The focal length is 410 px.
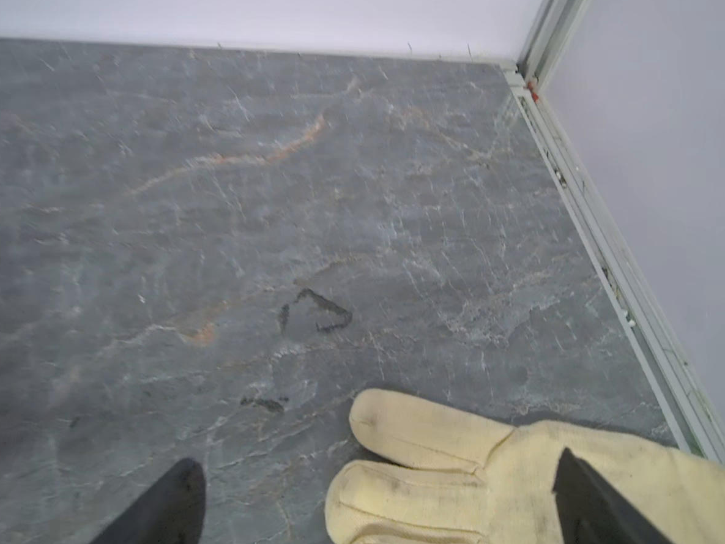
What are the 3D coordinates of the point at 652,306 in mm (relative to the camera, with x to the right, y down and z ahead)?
(247, 27, 342)

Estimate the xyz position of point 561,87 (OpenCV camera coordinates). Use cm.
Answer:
(23.6, -20.5, 46.7)

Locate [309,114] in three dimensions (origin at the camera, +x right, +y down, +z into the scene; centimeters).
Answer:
(-5.0, -14.3, 39.1)

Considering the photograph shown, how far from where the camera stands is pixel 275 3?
0.428 meters

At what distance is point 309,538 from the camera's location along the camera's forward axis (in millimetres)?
227

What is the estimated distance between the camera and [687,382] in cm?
31.2

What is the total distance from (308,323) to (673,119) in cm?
34.6

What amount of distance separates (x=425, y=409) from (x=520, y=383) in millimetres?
74

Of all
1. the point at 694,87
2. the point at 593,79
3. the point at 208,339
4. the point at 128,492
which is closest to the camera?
the point at 128,492

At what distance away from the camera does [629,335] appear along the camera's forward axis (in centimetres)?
31.1

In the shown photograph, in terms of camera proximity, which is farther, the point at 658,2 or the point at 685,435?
the point at 658,2

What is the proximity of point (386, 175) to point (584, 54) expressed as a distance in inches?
10.71

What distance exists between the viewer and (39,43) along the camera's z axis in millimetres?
400

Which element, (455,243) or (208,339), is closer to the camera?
(208,339)

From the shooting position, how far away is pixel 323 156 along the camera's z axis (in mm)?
366

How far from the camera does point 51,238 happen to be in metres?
0.298

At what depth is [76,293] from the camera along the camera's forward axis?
28.1 centimetres

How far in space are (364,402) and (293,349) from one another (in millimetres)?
58

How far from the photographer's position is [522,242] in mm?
343

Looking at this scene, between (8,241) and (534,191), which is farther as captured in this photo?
(534,191)

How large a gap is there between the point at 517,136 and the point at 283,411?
332 mm

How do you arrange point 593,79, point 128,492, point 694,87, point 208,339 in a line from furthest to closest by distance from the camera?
1. point 593,79
2. point 694,87
3. point 208,339
4. point 128,492

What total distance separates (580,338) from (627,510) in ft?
0.839
